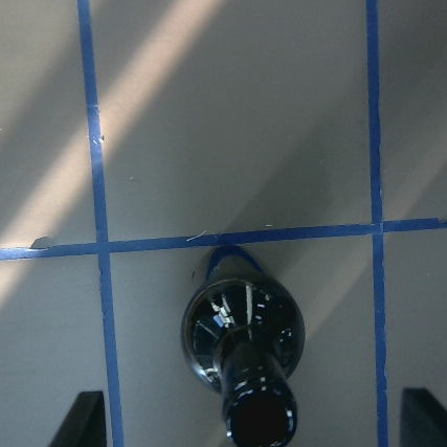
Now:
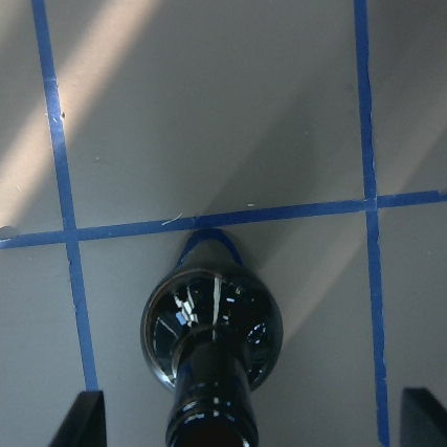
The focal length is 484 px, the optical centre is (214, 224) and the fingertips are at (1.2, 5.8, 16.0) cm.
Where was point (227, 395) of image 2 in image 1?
[271, 375]
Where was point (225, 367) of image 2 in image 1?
[265, 358]
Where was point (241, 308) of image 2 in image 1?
[271, 312]
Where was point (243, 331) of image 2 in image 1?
[272, 333]
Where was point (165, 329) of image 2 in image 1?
[205, 330]
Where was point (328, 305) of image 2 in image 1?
[335, 319]
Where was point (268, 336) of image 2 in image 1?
[293, 339]
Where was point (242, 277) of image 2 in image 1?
[270, 286]
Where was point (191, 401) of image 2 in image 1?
[240, 381]
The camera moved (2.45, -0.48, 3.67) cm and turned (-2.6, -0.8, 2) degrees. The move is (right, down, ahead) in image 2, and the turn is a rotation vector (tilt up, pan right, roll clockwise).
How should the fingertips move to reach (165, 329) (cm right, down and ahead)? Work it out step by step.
Same point in image 1: (205, 330)
Lens distortion: small
With the camera's turn undone = (205, 330) rotated by (2.6, 0.8, -2) degrees = (215, 307)
Disparity in x = 215 - 165 = 50 px
Pixels from centre = 215 - 214 = 1 px
Depth = (focal length × move right - pixels from centre × move ahead) / disparity = (484 × 2.45 - 1 × 3.67) / 50 = (1185.8 - 3.67) / 50 = 1182.13 / 50 = 23.6 cm
Right of the camera = (x - centre x) × depth / focal length = (165 - 214) × 23.6 / 484 = -2.4 cm
Down from the camera = (y - centre y) × depth / focal length = (329 - 224) × 23.6 / 484 = 5.1 cm
From the fingertips = (right, down, depth) - fingertips = (-2.4, 5.1, 23.6) - (1.2, 5.8, 16.0) = (-3.6, -0.7, 7.6) cm
Is that point where the fingertips would close? no
